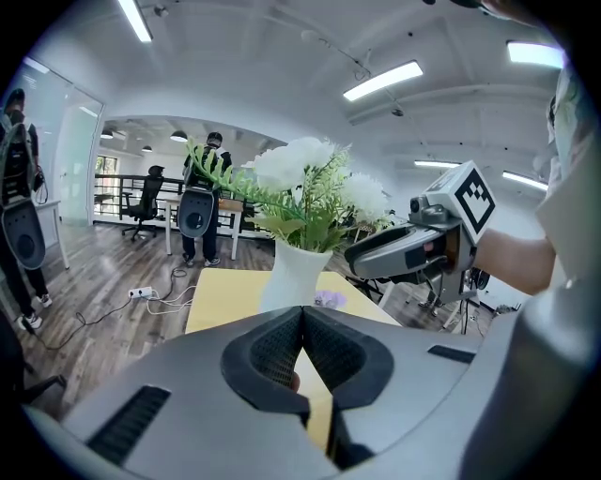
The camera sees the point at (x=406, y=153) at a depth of 3.5 meters.
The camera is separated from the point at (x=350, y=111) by 2.8 meters.
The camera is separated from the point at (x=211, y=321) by 0.3 meters.
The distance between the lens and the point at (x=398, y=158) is 4.1 meters.
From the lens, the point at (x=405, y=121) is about 2.4 meters away.
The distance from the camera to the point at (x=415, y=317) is 1.7 meters.
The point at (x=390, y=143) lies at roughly 3.5 meters from the camera.
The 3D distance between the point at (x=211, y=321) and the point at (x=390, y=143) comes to 5.4 meters.
